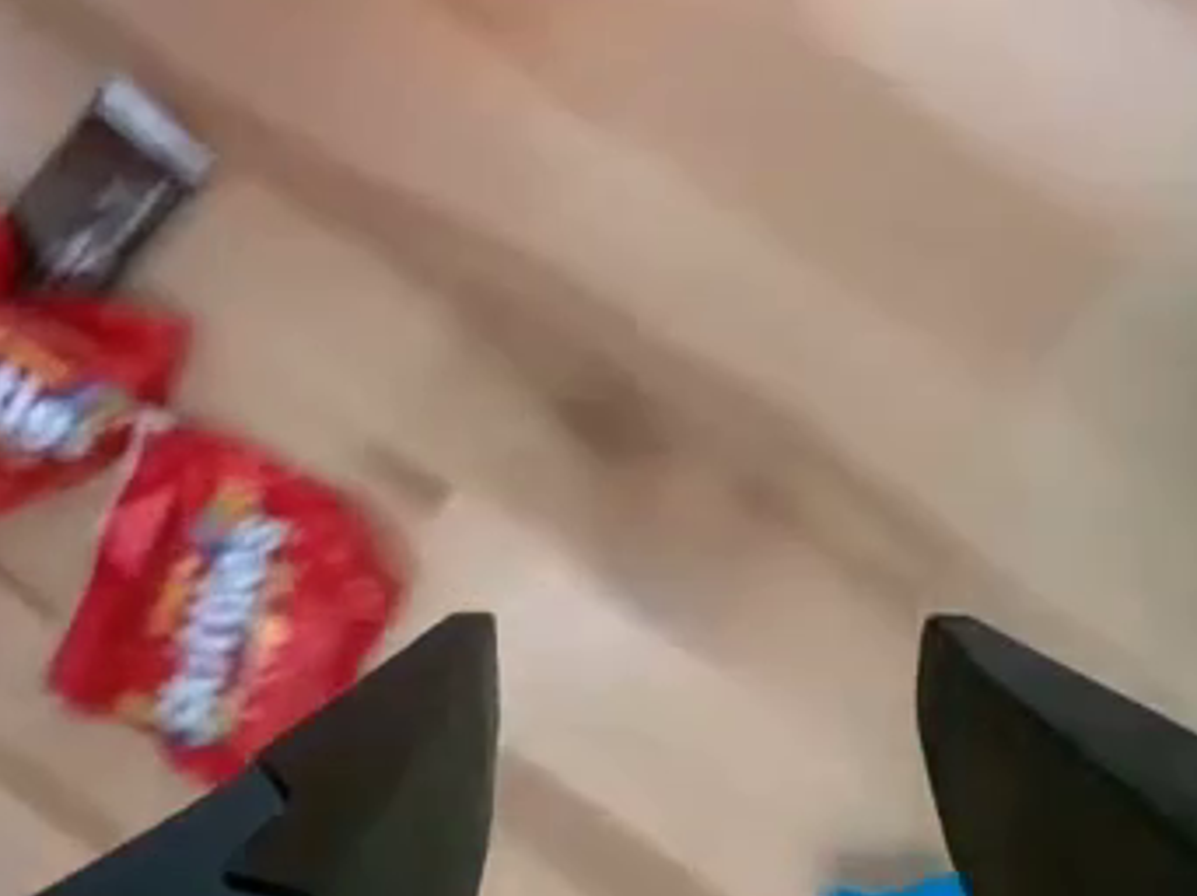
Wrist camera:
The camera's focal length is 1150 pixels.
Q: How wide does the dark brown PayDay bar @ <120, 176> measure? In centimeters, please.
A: 2.9 cm
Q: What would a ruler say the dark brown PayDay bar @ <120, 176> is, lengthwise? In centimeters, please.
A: 4.8 cm
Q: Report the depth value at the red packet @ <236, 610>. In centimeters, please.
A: 26.8 cm
